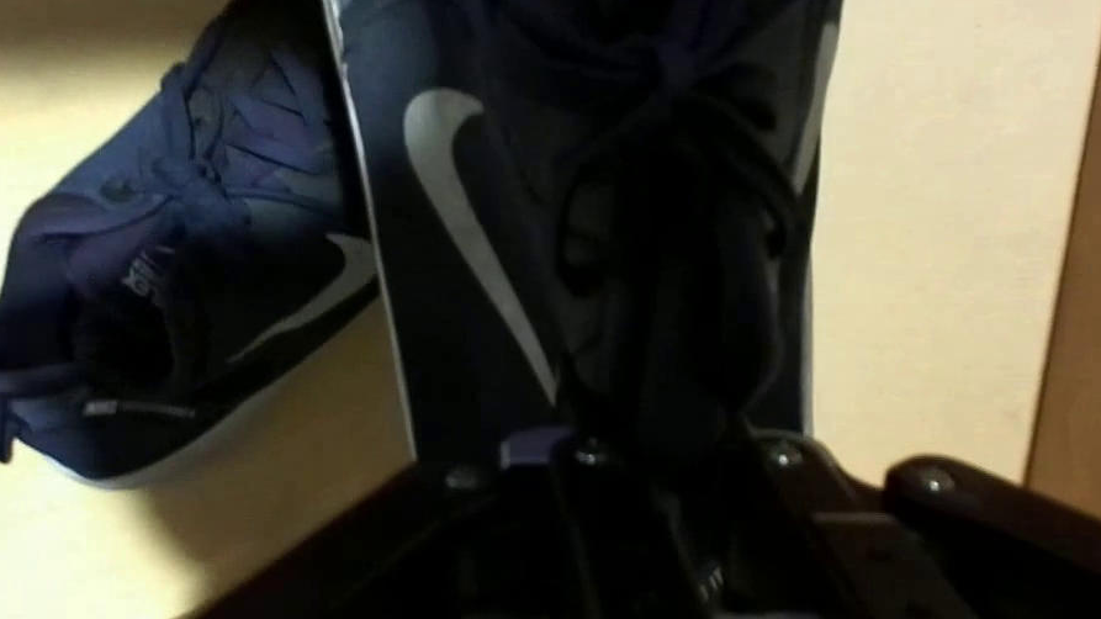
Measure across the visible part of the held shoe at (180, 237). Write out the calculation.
Real span ≈ 11.1 cm
Opposite edges: (92, 153), (307, 358)
Span in pixels = √((307 - 92)² + (358 - 153)²) = 297 px
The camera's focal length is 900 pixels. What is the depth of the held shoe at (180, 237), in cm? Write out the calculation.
Distance from the camera = focal length · real span / span in pixels = 900 · 11.1 / 297 = 33.6 cm
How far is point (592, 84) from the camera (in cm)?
14.6
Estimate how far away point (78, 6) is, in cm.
37.4
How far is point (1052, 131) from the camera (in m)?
0.39
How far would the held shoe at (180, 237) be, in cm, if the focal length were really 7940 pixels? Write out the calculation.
Distance from the camera = focal length · real span / span in pixels = 7940 · 11.1 / 297 = 296.7 cm
